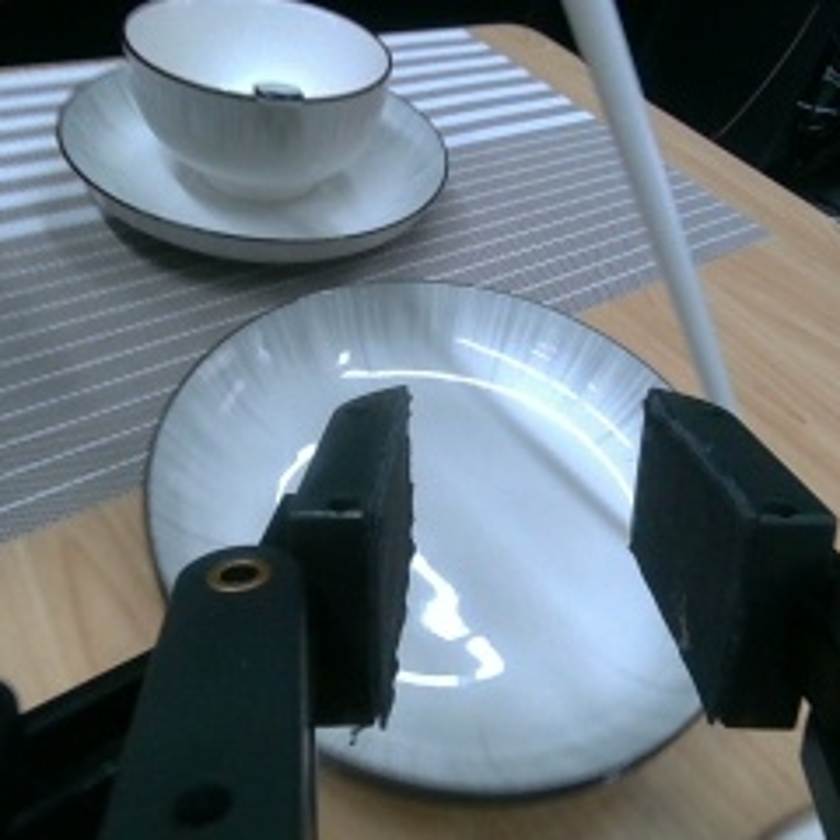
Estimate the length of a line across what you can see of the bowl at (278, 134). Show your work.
Actual size ≈ 10.2 cm
Edge pixels: (134, 99), (383, 99)
Size in pixels = 383 − 134 = 249 px
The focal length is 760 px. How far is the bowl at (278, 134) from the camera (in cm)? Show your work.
Depth = focal length × actual size / size in pixels = 760 × 10.2 / 249 = 31.1 cm
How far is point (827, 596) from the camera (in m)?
0.071
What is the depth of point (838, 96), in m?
1.696
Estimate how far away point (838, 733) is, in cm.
6.8
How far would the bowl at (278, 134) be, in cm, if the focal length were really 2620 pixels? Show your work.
Depth = focal length × actual size / size in pixels = 2620 × 10.2 / 249 = 107.3 cm
